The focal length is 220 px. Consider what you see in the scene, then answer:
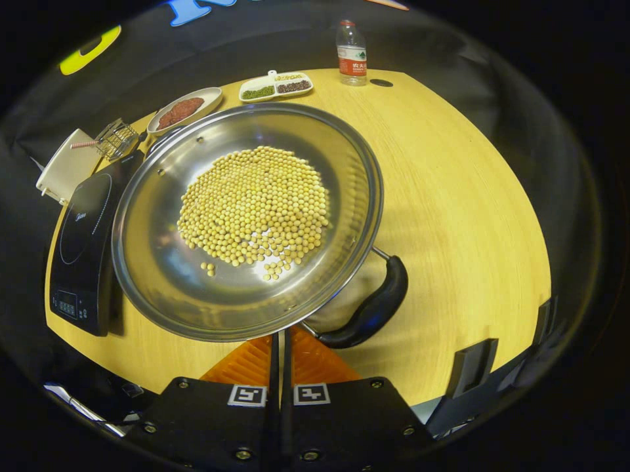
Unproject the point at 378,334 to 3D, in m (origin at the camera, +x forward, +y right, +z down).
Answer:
(0.171, 0.064, 0.102)

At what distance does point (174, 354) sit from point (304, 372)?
18.9 centimetres

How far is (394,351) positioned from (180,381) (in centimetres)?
18.0

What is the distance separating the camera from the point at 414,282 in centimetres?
19.0

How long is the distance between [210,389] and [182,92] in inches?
28.92

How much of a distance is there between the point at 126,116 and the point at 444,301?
94.6cm

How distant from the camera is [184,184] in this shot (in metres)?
0.207

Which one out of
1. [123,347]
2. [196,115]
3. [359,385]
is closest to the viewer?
[359,385]

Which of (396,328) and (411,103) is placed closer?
(396,328)

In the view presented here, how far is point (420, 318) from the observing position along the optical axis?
0.174m

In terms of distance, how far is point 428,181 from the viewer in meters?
0.236

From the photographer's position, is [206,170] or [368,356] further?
[206,170]

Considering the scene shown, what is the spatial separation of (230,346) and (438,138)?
0.435 meters

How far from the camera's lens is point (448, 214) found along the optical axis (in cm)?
21.6

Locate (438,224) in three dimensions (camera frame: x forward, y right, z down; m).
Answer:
(0.212, 0.143, -0.015)

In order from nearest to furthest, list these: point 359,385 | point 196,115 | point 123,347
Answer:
point 359,385 < point 123,347 < point 196,115

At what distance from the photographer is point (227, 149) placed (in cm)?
21.5

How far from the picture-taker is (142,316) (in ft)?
0.603

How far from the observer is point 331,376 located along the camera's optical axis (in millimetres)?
84

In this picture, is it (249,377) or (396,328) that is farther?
(396,328)

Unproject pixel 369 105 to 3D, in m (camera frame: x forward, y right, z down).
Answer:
(0.312, 0.112, -0.270)

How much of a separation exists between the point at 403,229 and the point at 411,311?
96 mm

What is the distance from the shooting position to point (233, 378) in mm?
75
